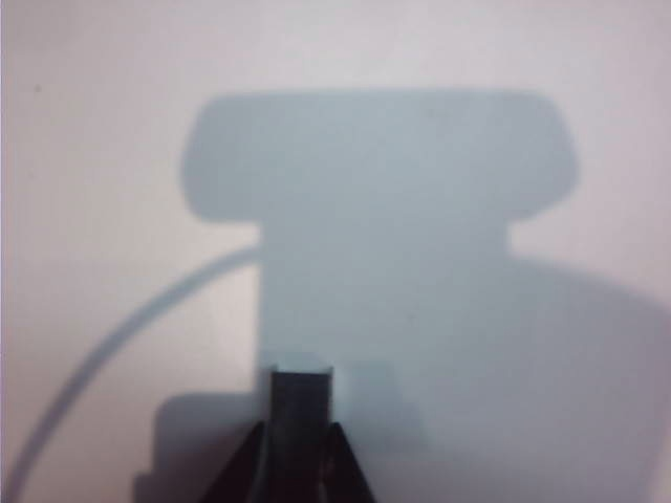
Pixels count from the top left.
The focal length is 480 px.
Point x=359, y=444 — depth? Answer: about 10.2cm
Point to the shadowed worktop, then give the depth in cm. Answer: x=236, y=157, 10.0cm
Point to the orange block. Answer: This image doesn't seem to have an orange block in it.
